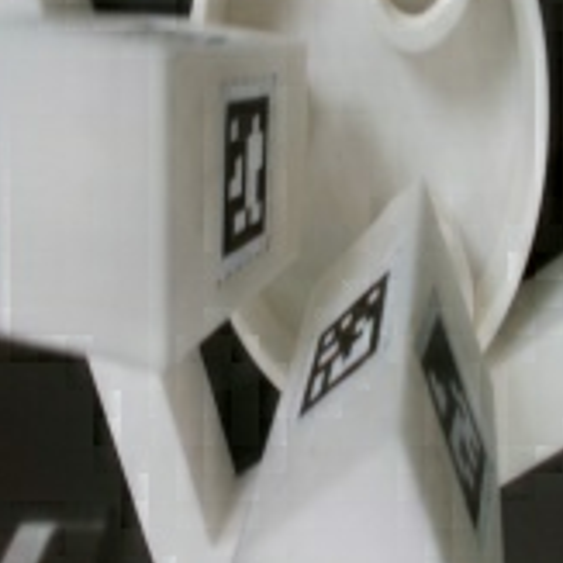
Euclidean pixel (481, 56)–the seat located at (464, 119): 1.1cm.
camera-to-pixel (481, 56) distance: 15.8cm.
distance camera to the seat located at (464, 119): 16.2cm.
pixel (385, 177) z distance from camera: 17.3cm.
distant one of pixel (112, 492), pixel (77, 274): Pixel (112, 492).
